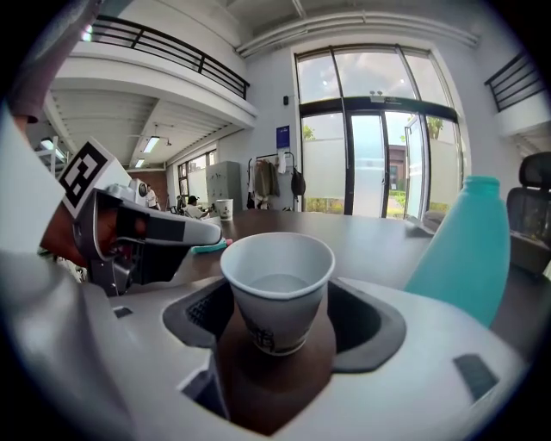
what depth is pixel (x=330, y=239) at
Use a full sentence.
Pixel (x=330, y=239) appears at a camera distance of 0.314 meters.
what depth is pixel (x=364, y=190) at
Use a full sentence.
Pixel (x=364, y=190) appears at a camera distance of 2.224 meters.
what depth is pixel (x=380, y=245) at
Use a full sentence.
Pixel (x=380, y=245) appears at a camera distance of 0.260 meters.
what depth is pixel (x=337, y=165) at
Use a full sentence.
Pixel (x=337, y=165) appears at a camera distance of 2.373 meters.
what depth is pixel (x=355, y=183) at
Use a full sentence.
Pixel (x=355, y=183) appears at a camera distance of 2.276 meters.
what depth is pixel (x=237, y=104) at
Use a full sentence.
Pixel (x=237, y=104) appears at a camera distance of 2.102 meters.
